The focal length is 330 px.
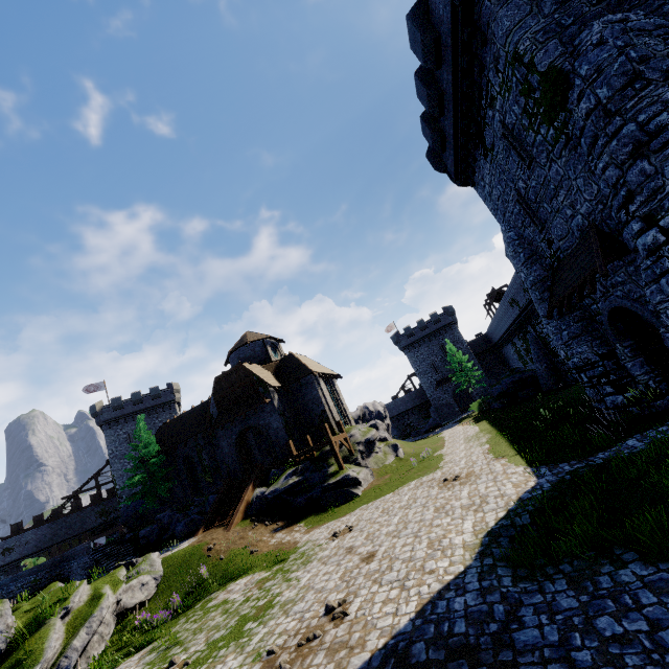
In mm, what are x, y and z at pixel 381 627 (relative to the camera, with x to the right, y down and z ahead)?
(900, 5670, 6469)

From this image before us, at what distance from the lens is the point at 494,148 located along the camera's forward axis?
1394 centimetres

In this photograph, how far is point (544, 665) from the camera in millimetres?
4383

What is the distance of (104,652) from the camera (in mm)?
12688

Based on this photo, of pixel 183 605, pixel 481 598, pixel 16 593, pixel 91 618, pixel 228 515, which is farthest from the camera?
pixel 16 593

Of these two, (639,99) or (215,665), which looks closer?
(639,99)

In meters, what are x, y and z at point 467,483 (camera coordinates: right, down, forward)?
(5.28, 5.90, 13.24)

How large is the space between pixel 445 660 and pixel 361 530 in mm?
8932

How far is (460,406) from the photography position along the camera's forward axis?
205ft

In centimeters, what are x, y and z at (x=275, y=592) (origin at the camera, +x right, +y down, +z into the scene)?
(-194, 846, 1098)

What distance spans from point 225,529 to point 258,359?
634 inches

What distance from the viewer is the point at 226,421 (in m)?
28.0

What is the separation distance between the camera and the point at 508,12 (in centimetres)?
954

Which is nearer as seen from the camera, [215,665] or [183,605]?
[215,665]

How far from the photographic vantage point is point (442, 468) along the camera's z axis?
708 inches

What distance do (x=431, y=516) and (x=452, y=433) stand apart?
22.7 m

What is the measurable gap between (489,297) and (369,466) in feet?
105

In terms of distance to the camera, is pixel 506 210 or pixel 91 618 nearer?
pixel 91 618

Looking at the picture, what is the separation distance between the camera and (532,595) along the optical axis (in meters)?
5.95

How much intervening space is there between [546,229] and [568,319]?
4157 millimetres

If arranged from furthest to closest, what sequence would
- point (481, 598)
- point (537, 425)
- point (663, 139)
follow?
1. point (537, 425)
2. point (663, 139)
3. point (481, 598)

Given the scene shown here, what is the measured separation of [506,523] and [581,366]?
930 cm

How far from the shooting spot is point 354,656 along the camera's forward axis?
5922 mm
